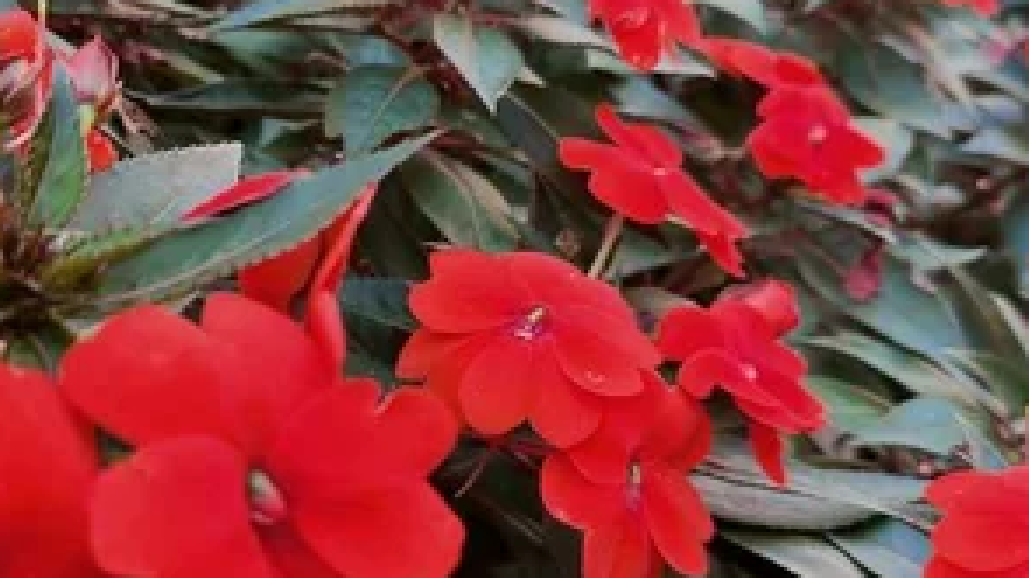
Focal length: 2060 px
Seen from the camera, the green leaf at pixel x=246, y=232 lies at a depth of 28 centimetres.
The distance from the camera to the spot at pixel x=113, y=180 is 31 centimetres.
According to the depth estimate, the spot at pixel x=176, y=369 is 25 centimetres from the camera.
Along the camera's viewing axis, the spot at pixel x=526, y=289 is 36 centimetres out.
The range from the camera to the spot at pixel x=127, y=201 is 31 centimetres.
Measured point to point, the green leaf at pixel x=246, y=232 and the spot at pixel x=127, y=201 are 4 centimetres apart.
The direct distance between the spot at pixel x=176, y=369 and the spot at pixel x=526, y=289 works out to 12 centimetres.
